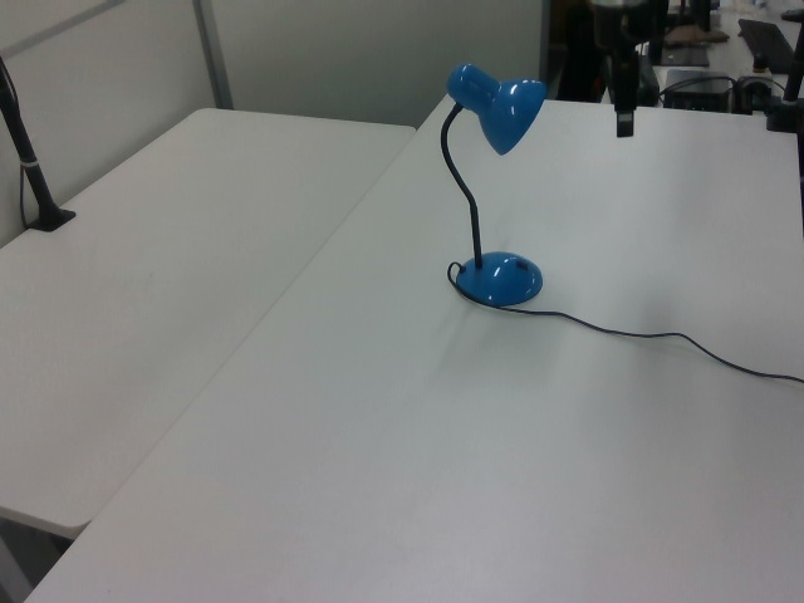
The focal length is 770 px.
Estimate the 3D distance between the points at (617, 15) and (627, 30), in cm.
2.3
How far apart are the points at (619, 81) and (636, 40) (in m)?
0.055
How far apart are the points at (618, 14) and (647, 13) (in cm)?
3.6
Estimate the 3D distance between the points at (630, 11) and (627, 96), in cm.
15.9
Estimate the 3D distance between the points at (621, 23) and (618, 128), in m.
0.134
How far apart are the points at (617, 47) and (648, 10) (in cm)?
5.4
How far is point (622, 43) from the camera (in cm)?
95.5
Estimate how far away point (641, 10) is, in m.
0.935
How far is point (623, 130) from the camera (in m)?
1.004
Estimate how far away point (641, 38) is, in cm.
95.4
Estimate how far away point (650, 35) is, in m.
0.960
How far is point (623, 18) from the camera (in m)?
0.949
